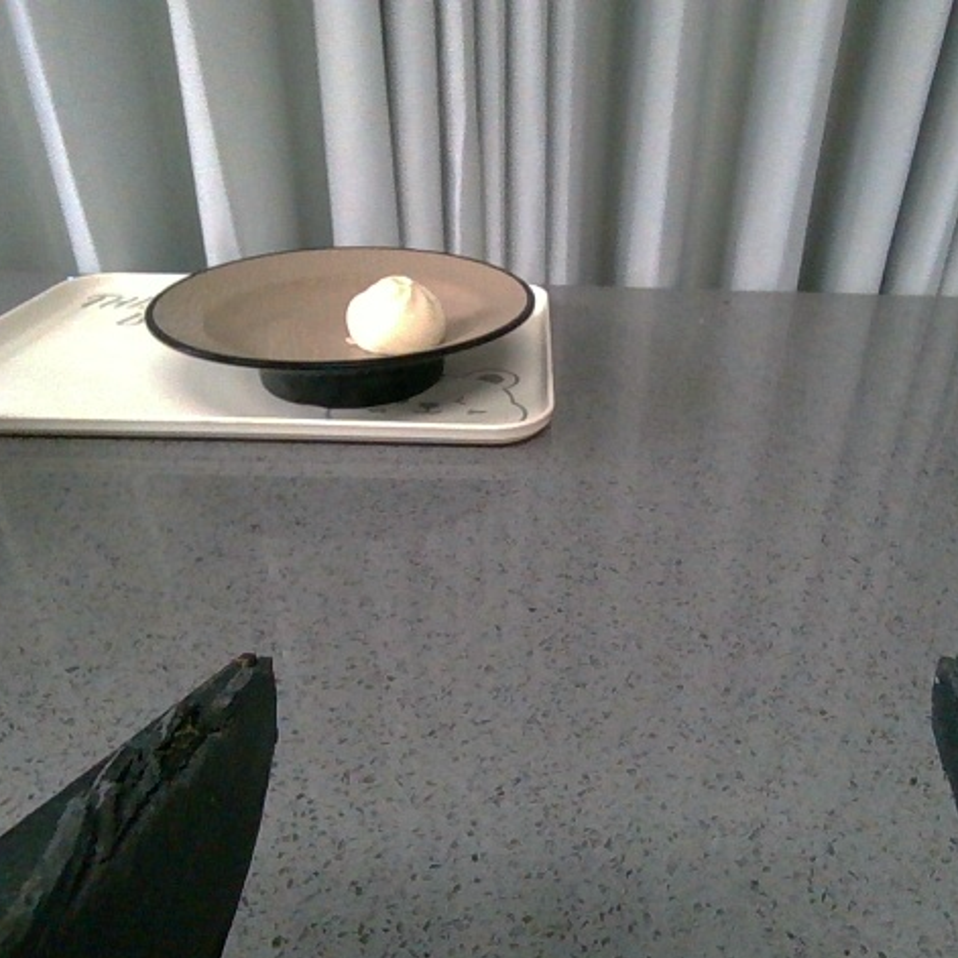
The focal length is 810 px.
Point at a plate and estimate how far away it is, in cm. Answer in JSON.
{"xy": [265, 314], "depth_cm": 52.2}
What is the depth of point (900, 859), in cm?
22.1
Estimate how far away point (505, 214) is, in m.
0.685
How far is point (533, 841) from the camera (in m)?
0.225
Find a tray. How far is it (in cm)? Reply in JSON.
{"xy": [66, 365], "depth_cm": 52.6}
